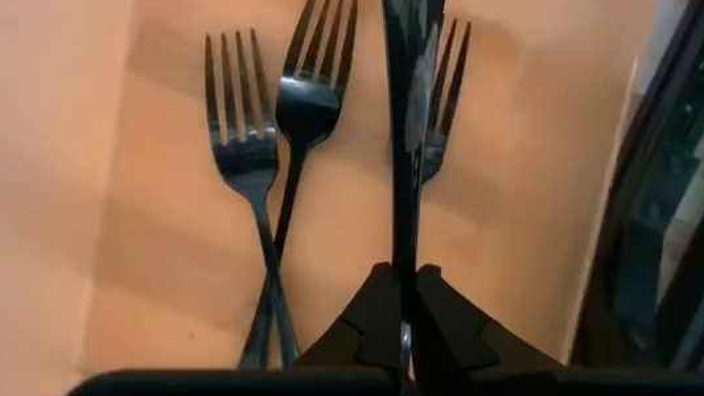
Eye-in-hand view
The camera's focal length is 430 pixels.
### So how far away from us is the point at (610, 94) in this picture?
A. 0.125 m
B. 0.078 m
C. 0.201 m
C. 0.201 m

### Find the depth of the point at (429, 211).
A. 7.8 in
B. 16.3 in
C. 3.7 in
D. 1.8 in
A. 7.8 in

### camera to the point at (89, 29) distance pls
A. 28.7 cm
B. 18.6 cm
B. 18.6 cm

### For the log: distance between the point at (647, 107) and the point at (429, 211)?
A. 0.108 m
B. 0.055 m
A. 0.108 m

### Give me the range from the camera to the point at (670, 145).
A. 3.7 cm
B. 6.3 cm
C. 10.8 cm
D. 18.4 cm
D. 18.4 cm

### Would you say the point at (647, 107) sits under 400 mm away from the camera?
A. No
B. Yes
B. Yes

